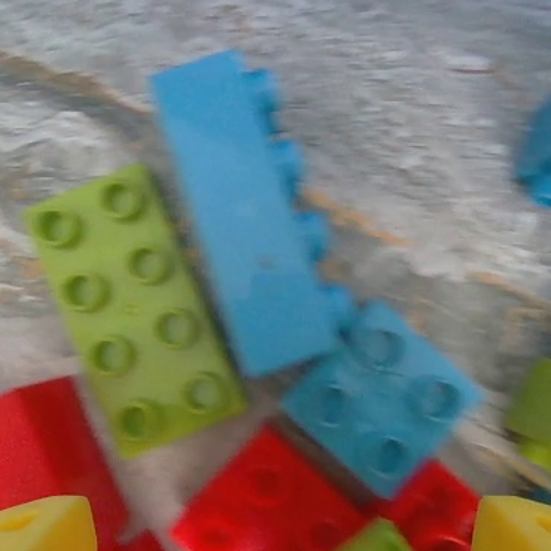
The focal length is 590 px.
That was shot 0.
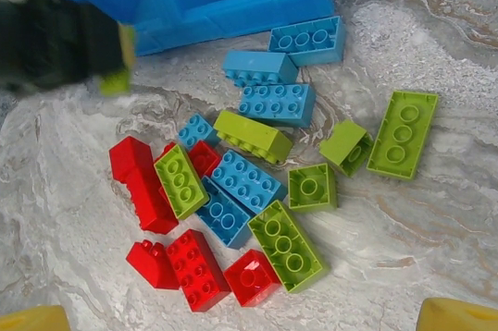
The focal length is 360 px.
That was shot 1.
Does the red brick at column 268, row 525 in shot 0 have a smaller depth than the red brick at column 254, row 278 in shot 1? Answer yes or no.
yes
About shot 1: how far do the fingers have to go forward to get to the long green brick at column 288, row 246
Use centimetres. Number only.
16.1
